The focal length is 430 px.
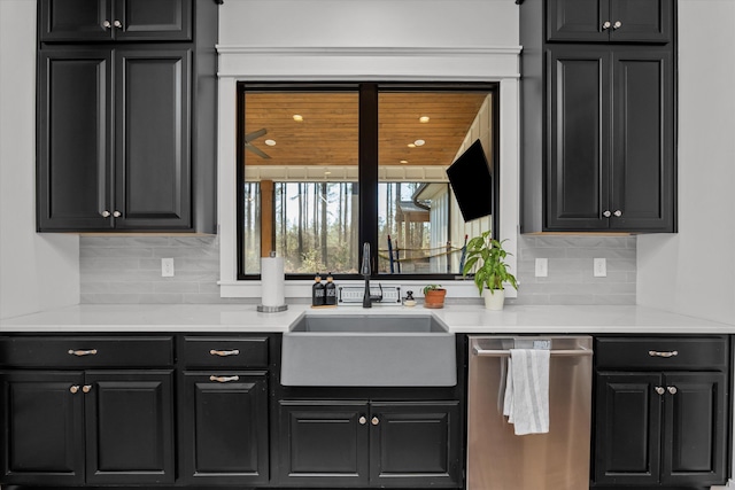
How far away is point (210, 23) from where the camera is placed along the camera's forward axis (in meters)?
2.50

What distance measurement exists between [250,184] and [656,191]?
2378mm

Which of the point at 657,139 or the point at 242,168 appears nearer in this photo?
the point at 657,139

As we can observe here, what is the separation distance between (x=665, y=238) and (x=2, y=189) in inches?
136

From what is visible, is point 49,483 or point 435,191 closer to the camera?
point 49,483

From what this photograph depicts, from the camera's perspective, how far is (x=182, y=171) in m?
2.28

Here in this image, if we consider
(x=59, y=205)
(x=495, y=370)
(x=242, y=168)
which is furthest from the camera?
(x=242, y=168)

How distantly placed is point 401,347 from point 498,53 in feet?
6.15

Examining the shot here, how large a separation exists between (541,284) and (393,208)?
1.04 meters

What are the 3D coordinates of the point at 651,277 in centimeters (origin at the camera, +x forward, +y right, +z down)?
(253, 167, 19)

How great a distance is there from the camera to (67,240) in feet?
8.36

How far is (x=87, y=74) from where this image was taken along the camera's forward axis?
7.41 feet

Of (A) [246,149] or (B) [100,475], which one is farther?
(A) [246,149]

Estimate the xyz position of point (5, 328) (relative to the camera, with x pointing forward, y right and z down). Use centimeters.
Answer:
(192, -162, 37)

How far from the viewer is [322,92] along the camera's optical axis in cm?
274

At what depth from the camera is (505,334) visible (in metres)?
1.96

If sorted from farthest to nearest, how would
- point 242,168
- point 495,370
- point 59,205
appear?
1. point 242,168
2. point 59,205
3. point 495,370

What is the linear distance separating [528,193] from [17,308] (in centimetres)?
277

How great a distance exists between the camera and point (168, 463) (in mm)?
1962

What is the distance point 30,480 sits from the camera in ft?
6.48

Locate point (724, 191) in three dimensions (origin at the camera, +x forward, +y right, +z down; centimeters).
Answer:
(205, 170, -26)

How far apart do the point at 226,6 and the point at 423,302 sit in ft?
7.11

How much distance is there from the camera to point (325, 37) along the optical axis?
2617 millimetres
